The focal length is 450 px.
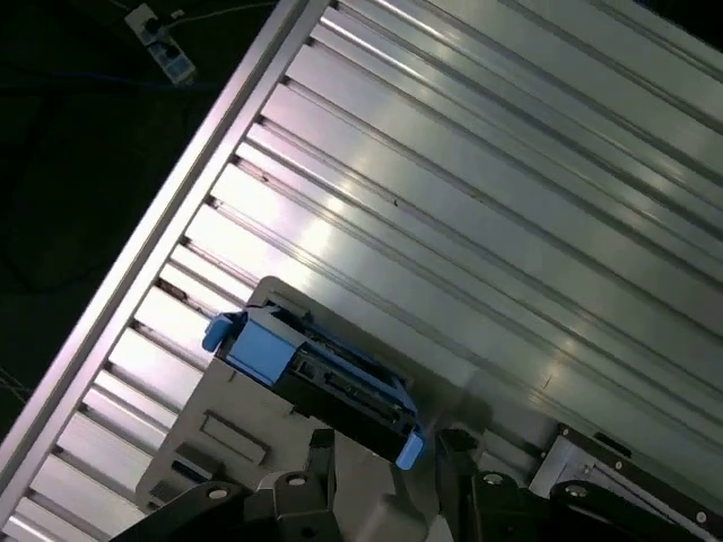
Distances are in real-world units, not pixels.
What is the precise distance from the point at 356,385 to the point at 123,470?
260 millimetres

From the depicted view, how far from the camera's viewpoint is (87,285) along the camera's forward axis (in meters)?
1.193

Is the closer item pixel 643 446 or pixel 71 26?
pixel 643 446

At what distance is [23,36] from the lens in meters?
1.182

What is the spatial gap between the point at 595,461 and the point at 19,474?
446 millimetres

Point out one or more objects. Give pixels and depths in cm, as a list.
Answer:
- disk [322, 374]: 21.4 cm

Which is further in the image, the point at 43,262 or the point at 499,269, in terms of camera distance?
the point at 43,262

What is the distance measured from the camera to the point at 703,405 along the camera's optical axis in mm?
373

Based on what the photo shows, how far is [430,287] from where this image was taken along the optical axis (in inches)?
14.70

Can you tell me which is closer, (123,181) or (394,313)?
(394,313)

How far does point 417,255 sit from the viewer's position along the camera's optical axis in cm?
37.5

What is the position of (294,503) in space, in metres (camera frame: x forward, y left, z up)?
(0.102, 0.015, -0.052)

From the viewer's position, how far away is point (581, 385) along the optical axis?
0.371m

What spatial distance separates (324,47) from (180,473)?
363 millimetres

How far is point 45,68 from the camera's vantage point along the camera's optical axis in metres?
1.178

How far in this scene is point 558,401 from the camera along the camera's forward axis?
370mm

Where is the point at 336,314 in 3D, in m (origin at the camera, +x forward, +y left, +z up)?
(0.368, 0.019, -0.031)

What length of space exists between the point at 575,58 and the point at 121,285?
1.414 ft
